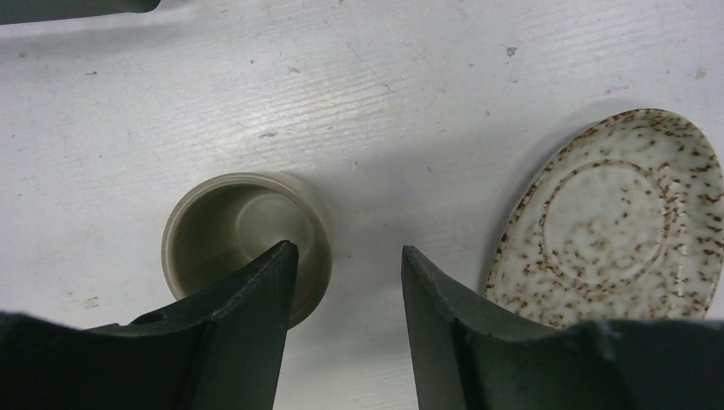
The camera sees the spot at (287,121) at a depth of 185 millimeters.
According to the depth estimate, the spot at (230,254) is 183 millimeters from the camera.
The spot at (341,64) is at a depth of 181 millimeters.
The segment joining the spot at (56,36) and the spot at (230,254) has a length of 136 millimeters.
